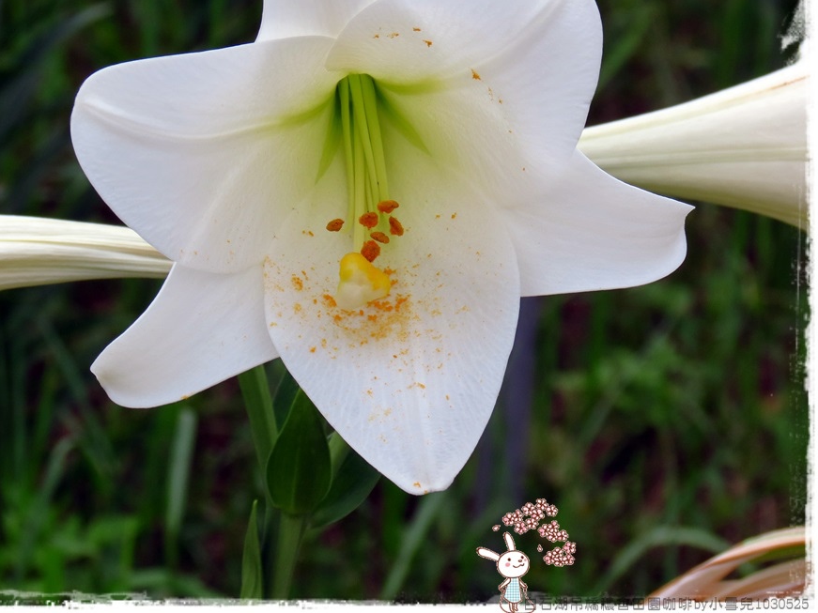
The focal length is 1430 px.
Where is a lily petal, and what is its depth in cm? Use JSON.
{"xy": [406, 334], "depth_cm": 32.6}
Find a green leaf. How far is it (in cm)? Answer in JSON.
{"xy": [300, 461], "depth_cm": 33.0}
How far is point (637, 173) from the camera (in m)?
0.347
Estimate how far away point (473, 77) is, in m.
0.315
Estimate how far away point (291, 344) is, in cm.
31.9
